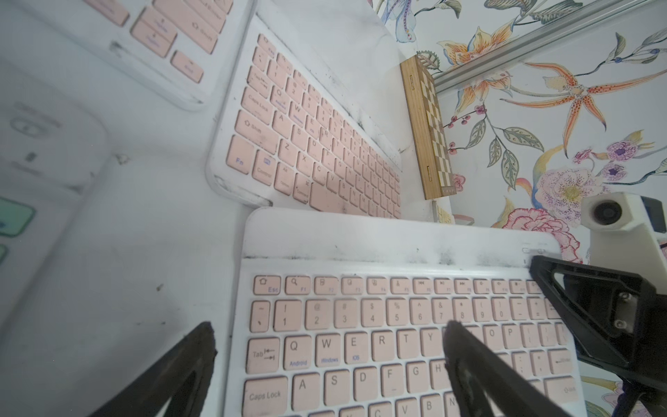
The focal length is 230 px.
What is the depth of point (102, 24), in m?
0.09
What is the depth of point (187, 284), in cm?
10.5
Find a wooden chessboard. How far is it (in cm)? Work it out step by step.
Position in the image: (418, 80)
Endpoints: (414, 56), (440, 196)
Size in pixels = sqrt((440 - 414)^2 + (196 - 56)^2) = 142 px
Actual size ≈ 23.7 cm
Distance from the camera = focal length * actual size / size in pixels = 230 * 23.7 / 142 = 38.4 cm
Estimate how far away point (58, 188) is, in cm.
7.8
